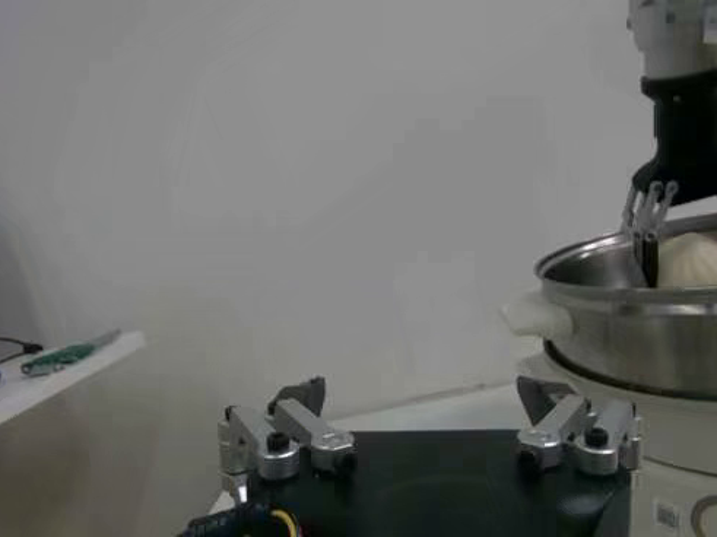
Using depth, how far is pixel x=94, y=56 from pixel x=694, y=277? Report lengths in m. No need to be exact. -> 0.81 m.
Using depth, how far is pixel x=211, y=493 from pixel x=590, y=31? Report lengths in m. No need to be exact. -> 0.90 m.
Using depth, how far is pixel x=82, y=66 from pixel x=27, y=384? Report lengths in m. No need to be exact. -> 0.47 m.
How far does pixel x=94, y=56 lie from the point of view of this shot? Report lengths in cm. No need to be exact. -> 71 cm.
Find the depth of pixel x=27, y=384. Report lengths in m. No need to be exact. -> 0.49 m.
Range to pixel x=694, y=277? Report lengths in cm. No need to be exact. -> 41 cm.
